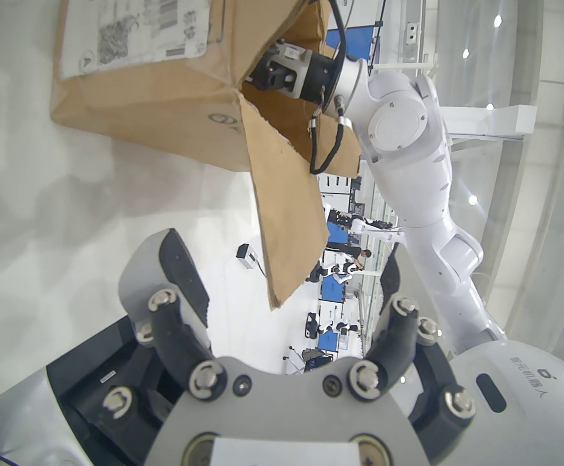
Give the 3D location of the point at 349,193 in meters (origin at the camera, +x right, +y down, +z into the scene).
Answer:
(0.990, -0.585, 3.134)

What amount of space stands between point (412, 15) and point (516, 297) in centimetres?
655.4

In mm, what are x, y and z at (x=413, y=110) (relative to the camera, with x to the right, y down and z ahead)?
(161, -151, 252)

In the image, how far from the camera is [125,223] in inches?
8.95

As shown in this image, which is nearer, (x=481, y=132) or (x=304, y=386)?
(x=304, y=386)

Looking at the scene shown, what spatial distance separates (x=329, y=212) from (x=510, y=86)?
4.56 m

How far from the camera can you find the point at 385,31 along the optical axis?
14.600 ft

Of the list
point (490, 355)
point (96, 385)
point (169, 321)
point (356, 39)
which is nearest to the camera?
point (169, 321)

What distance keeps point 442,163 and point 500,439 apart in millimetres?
384

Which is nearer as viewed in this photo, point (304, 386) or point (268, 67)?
point (304, 386)

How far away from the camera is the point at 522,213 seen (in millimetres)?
3663

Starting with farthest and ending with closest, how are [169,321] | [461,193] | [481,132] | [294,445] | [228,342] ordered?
[461,193] → [481,132] → [228,342] → [169,321] → [294,445]

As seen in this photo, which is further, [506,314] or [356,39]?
[506,314]

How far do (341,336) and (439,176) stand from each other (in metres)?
6.69

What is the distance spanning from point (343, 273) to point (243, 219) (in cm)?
521.2

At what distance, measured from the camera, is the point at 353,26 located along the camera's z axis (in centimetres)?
292.3

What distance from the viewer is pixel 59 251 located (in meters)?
0.17

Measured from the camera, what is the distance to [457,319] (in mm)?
440

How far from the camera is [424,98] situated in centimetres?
26.1

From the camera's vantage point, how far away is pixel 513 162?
148.80 inches

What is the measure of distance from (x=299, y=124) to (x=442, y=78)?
6626mm

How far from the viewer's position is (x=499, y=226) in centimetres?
407.2

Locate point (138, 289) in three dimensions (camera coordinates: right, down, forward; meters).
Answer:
(-0.057, 0.022, 0.085)
